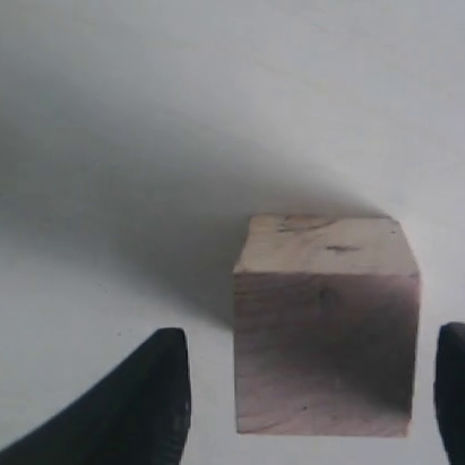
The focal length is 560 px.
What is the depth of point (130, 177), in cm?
15.0
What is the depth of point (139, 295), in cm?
15.9
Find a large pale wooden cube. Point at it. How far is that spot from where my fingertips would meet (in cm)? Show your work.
Where the fingertips would meet: pixel (312, 369), depth ≈ 12.0 cm
Large pale wooden cube: pixel (326, 287), depth ≈ 11.3 cm
Forward = object depth - fingertip depth = 11.3 - 12.0 = -0.7 cm
Right of the fingertips ≈ 0.3 cm
Down from the fingertips ≈ -1.8 cm
Distance = √(forward² + right² + down²) = √((-0.7)² + 0.3² + (-1.8)²) = 2.0 cm
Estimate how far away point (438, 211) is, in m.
0.151
